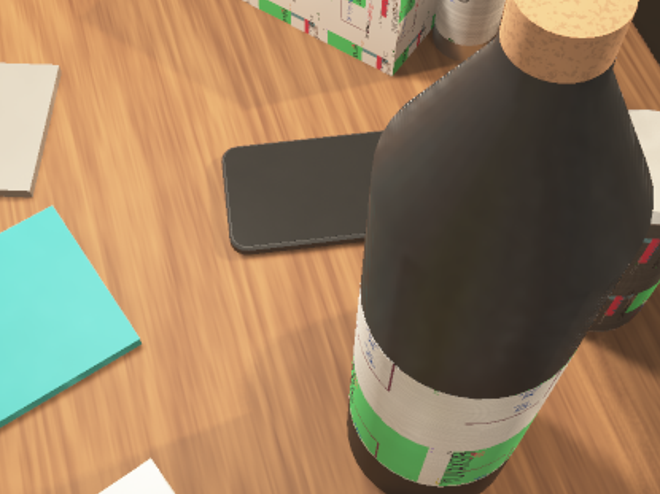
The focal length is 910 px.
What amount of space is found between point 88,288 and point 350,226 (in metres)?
0.16

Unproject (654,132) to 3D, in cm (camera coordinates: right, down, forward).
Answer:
(15.3, -5.4, 44.1)

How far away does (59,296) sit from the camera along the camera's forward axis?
1.705ft

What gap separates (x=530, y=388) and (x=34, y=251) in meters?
0.32

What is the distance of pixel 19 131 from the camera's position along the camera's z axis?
0.58m

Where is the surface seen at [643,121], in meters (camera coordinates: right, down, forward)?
(0.149, -0.060, 0.444)

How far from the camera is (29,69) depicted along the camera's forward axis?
0.60 meters

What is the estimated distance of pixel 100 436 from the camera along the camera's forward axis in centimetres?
48.5

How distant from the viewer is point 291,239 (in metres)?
0.54

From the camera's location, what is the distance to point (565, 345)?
311 millimetres

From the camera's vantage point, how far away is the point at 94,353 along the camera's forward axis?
50.2 cm

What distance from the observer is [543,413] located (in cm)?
49.7

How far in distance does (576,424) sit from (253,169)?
0.792ft

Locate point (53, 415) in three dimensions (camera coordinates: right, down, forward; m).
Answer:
(-0.151, 0.092, 0.491)

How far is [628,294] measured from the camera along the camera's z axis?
1.572ft
